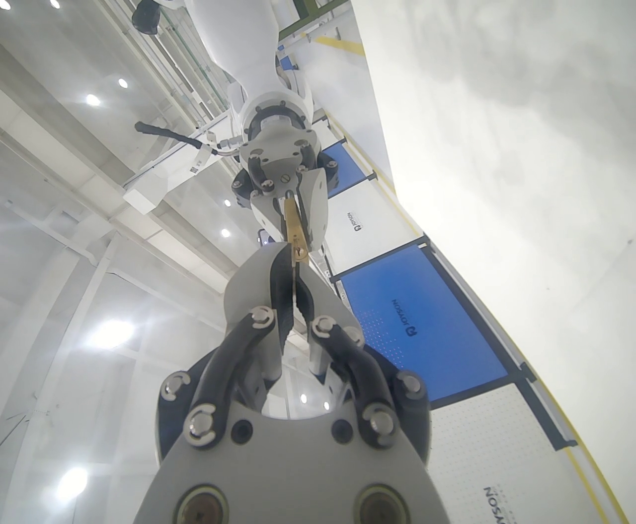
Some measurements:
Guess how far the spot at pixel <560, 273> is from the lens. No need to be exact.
26 cm
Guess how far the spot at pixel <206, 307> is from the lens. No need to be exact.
438 cm
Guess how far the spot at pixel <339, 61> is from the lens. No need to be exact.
266 cm
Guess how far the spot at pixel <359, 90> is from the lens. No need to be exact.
250 cm
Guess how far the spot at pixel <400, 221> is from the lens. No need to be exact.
291 cm
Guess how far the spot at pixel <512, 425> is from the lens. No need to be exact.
150 cm
